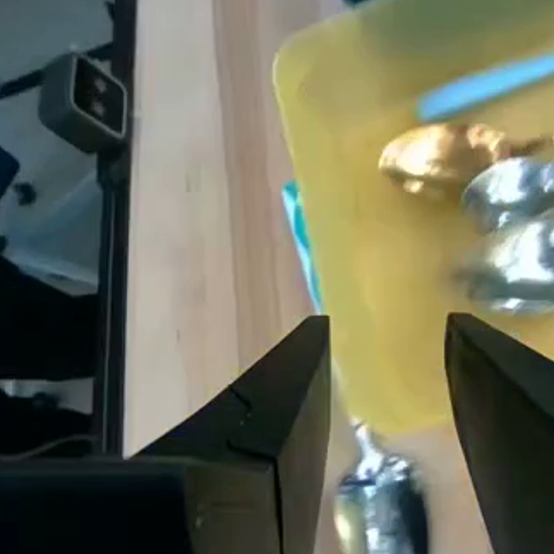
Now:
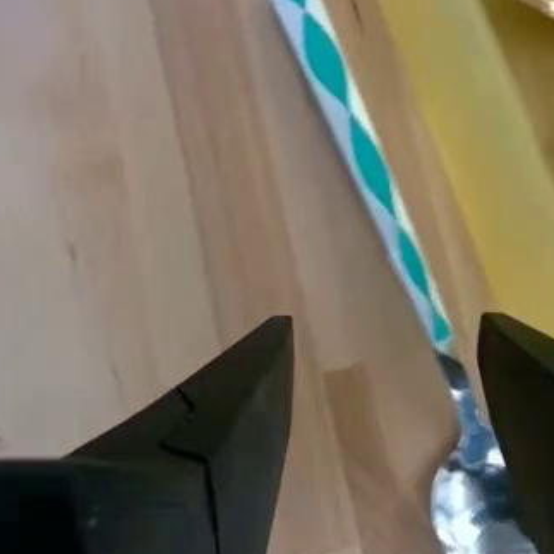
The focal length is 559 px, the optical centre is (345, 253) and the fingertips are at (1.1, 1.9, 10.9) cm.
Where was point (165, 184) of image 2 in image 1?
[224, 301]
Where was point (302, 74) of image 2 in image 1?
[292, 238]
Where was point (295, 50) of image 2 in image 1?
[290, 225]
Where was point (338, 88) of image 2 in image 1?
[307, 246]
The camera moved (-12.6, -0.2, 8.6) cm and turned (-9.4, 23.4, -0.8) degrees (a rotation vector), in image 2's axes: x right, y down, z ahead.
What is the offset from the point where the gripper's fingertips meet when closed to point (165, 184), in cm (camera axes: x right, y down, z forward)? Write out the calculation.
Match in image 1: (224, 301)
Lens distortion: small
Without the rotation = (224, 301) rotated by (9.4, -23.4, 0.8) degrees = (-56, 204)
Disparity in x = -56 - 165 = -221 px
Pixels from centre = -56 - 345 = -401 px
Depth = (focal length * move right - pixels from centre * move ahead) / disparity = (559 * (-12.6) - (-401) * 8.6) / (-221) = (-7043.4 - (-3448.6)) / (-221) = -3594.8 / (-221) = 16.3 cm
Right of the camera = (x - centre x) * depth / focal length = (165 - 345) * 16.3 / 559 = -5.2 cm
Down from the camera = (y - centre y) * depth / focal length = (184 - 253) * 16.3 / 559 = -2.0 cm
Offset = (right, down, depth) - fingertips = (-5.2, -2.0, 16.3) - (1.1, 1.9, 10.9) = (-6.3, -3.9, 5.4) cm
Between the fingers? no
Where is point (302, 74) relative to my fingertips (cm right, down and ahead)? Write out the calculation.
Match in image 1: (292, 238)
Lens distortion: small
Without the rotation = (292, 238) rotated by (9.4, -23.4, 0.8) degrees = (34, 132)
Disparity in x = 34 - 302 = -268 px
Pixels from centre = 34 - 345 = -311 px
Depth = (focal length * move right - pixels from centre * move ahead) / disparity = (559 * (-12.6) - (-311) * 8.6) / (-268) = (-7043.4 - (-2674.6)) / (-268) = -4368.8 / (-268) = 16.3 cm
Right of the camera = (x - centre x) * depth / focal length = (302 - 345) * 16.3 / 559 = -1.3 cm
Down from the camera = (y - centre y) * depth / focal length = (74 - 253) * 16.3 / 559 = -5.2 cm
Offset = (right, down, depth) - fingertips = (-1.3, -5.2, 16.3) - (1.1, 1.9, 10.9) = (-2.4, -7.1, 5.4) cm
Between the fingers? no
